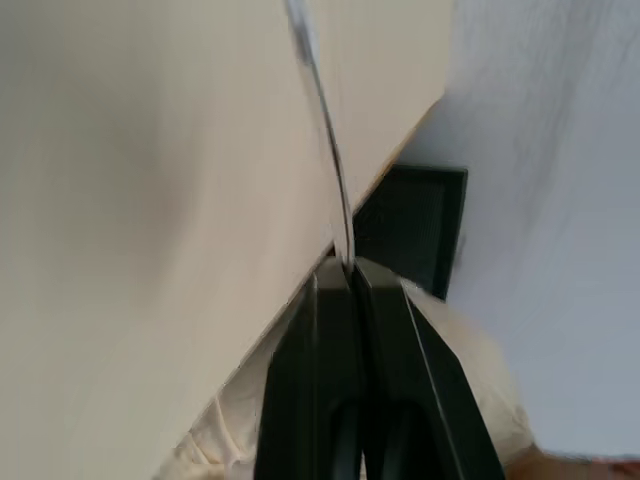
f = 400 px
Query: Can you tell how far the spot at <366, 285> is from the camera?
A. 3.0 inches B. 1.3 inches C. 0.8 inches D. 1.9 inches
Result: A.
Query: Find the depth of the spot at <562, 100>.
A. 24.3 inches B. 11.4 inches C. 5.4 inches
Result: A.
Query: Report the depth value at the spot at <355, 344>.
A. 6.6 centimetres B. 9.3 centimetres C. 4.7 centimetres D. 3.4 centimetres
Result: A.
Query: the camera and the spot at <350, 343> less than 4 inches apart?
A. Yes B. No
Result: A.
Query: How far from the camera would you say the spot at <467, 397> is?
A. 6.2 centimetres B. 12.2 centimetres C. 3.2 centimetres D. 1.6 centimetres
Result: A.
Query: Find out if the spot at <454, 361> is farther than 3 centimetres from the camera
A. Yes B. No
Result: A.
